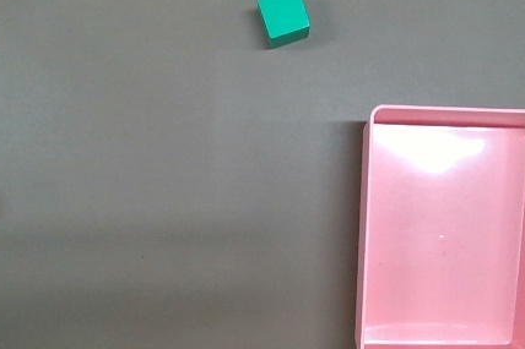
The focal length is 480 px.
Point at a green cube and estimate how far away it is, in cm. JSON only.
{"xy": [282, 10], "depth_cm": 54.0}
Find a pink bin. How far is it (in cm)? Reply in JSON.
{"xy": [470, 189], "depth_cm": 62.4}
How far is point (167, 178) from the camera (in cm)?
61.1
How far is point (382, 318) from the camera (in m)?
0.649
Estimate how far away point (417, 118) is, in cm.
57.0
